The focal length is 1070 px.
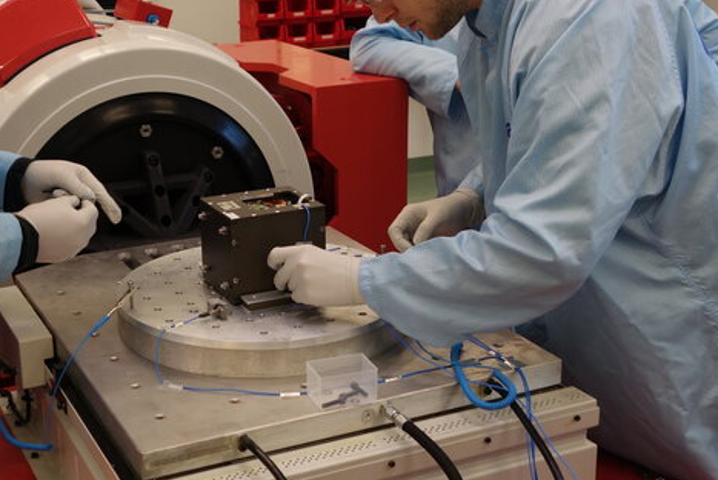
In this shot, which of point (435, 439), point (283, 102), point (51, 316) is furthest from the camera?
point (283, 102)

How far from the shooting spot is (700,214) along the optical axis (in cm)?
124

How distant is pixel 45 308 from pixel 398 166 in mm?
868

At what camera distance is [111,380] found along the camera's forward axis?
1129 mm

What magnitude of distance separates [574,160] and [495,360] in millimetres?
235

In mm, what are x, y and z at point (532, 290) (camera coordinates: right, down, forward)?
(180, 52, 1143)

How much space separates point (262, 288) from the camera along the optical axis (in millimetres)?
1262

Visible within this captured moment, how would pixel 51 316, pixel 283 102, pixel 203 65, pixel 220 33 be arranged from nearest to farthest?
pixel 51 316, pixel 203 65, pixel 283 102, pixel 220 33

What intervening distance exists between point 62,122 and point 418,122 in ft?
12.1

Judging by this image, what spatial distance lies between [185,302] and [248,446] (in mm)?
277

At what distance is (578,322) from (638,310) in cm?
8

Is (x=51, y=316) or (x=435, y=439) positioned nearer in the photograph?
(x=435, y=439)

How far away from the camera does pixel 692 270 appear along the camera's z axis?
1268 mm

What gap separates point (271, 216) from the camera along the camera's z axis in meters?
1.23

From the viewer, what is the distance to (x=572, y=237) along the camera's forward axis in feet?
3.67

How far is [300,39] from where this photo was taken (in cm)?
362

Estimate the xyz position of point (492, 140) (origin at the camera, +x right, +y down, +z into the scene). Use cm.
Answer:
(17, -13, 140)

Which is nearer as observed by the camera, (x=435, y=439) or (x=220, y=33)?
(x=435, y=439)

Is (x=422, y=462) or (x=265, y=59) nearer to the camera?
(x=422, y=462)

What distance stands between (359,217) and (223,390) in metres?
0.93

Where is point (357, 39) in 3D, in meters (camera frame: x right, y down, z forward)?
(0.00, -0.44, 2.33)

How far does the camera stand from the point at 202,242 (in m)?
1.30

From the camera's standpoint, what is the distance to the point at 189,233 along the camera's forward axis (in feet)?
5.89
